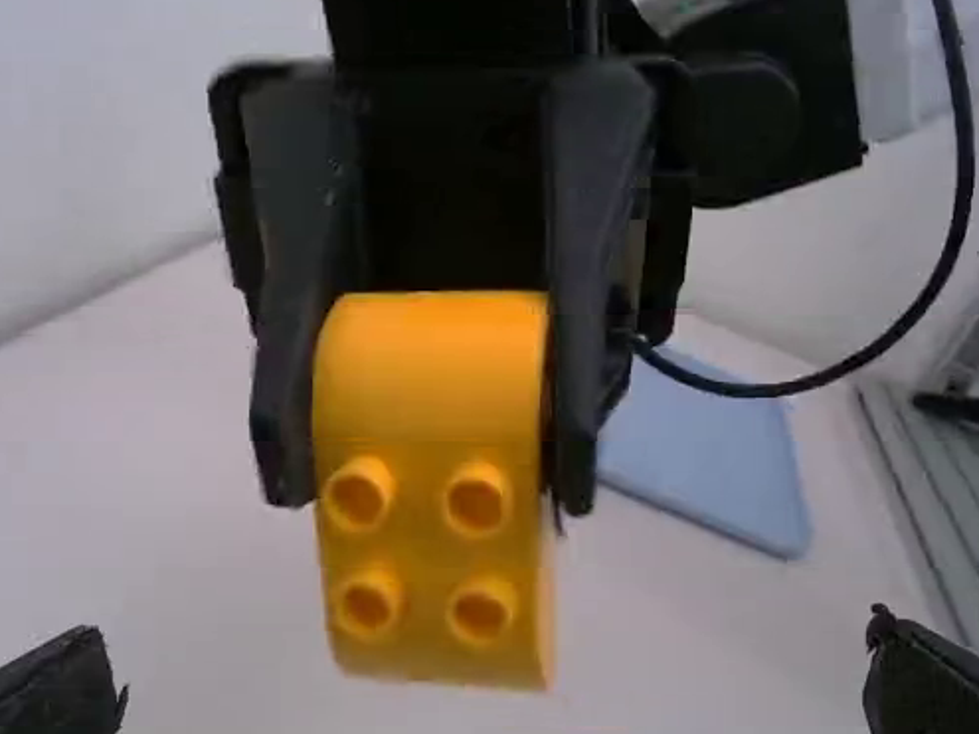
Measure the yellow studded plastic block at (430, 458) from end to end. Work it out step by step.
True span ≈ 5.3 cm
Edges: (427, 294), (436, 679)
Span in pixels = √((436 - 427)² + (679 - 294)²) = 385 px
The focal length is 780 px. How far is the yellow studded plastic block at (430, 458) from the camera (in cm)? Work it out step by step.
Depth = focal length × true span / span in pixels = 780 × 5.3 / 385 = 10.7 cm
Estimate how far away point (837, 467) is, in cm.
73.9
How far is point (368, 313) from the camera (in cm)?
10.6
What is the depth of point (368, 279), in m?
0.156
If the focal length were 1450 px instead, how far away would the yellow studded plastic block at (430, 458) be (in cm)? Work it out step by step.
Depth = focal length × true span / span in pixels = 1450 × 5.3 / 385 = 20.0 cm
